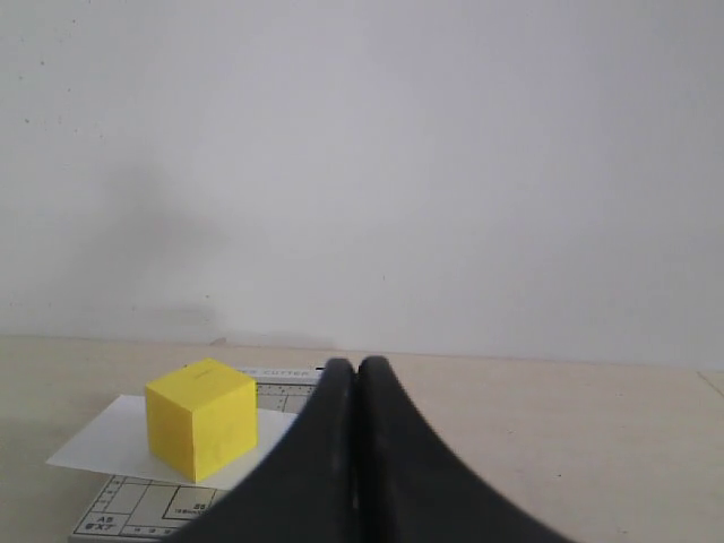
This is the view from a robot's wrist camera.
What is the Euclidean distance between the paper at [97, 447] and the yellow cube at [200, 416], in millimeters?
approximately 118 millimeters

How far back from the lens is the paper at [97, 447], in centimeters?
approximately 46.1 centimeters

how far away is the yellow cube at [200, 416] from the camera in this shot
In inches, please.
approximately 16.1 inches

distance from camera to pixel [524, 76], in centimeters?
approximately 61.3 centimeters

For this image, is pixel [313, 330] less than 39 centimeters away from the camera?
no

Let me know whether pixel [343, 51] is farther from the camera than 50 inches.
no

